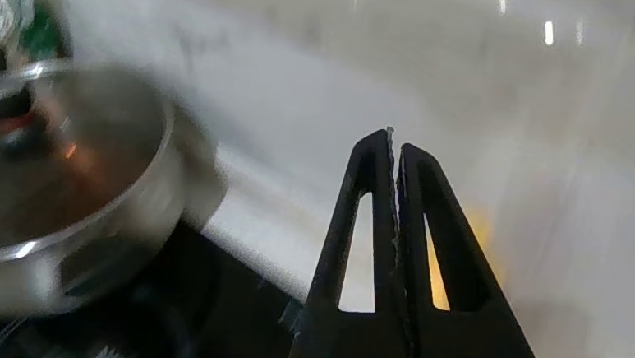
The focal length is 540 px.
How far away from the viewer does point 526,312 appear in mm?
420

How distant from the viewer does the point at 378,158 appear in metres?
0.12

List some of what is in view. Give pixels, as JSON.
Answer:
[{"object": "lidded steel pot", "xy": [33, 185]}]

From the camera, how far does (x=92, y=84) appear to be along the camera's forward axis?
0.57 m

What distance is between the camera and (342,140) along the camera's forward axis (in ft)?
1.47
